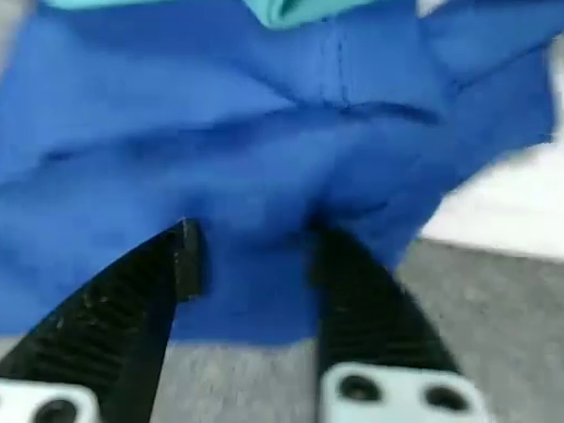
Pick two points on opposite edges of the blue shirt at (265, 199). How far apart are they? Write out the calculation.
Actual span ≈ 8.5 cm
Edge pixels: (257, 20), (272, 344)
Span in pixels = √((272 - 257)² + (344 - 20)²) = 324 px
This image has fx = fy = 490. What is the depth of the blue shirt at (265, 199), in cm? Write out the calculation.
Depth = focal length · actual span / span in pixels = 490 · 8.5 / 324 = 12.9 cm
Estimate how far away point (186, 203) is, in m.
0.127
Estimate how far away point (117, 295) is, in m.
0.100
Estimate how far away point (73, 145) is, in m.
0.125
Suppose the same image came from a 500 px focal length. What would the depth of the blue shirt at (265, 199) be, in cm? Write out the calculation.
Depth = focal length · actual span / span in pixels = 500 · 8.5 / 324 = 13.1 cm
